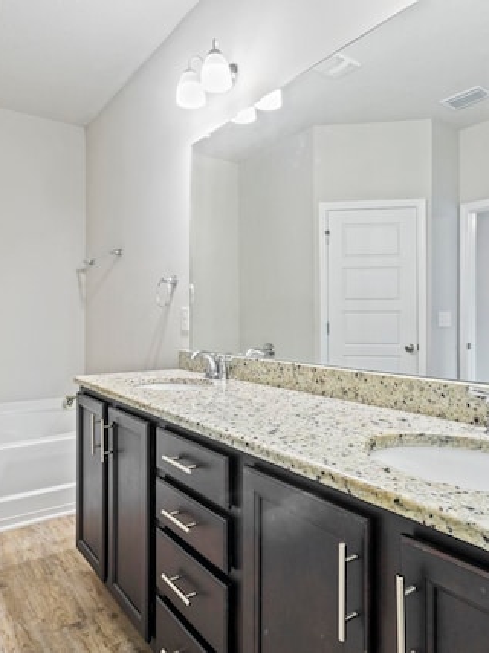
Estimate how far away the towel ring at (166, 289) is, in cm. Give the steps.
Edges: (172, 275), (161, 307)
Physical size ≈ 18.4 cm
Size in pixels = √((172 − 161)² + (307 − 275)²) = 34 px
Focal length ≈ 490 px
Distance from the camera = focal length × physical size ÷ size in pixels = 490 × 18.4 ÷ 34 = 265.2 cm
